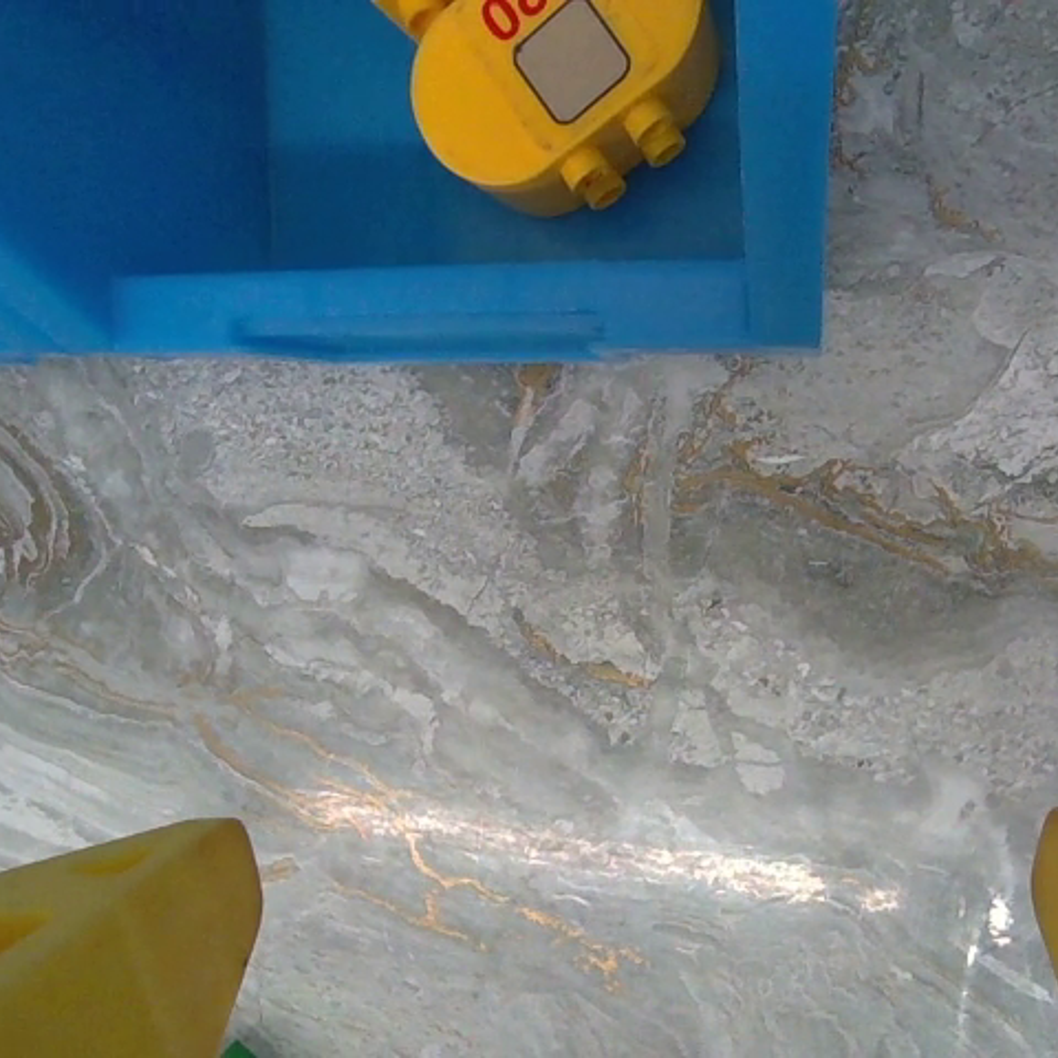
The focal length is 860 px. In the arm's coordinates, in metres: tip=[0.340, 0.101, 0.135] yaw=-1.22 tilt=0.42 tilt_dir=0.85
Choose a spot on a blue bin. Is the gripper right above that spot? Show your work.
Blue bin: at (173, 177)
Going straight down, the gripper lands at: (747, 636)
Gap right in the image ≈ -0.118 m
Gap up in the image ≈ 0.107 m
Image right, in the arm's axes = (cos(yaw), sin(yaw)) = (cos(-1.22), sin(-1.22)) = (0.344, -0.939)
Image up, in the arm's axes = (-sin(yaw), cos(yaw)) = (0.939, 0.344)
Move = gap right × image right + gap up × image up = -0.118 × (0.344, -0.939) + 0.107 × (0.939, 0.344) = (0.060, 0.148) m
Goal = tip + move = (0.340, 0.101) + (0.060, 0.148) = (0.400, 0.249) m
Length of the move = √(0.060² + 0.148²) = 0.160 m
Lined up (within 0.02 m)? 0.160 ≥ 0.02, so no
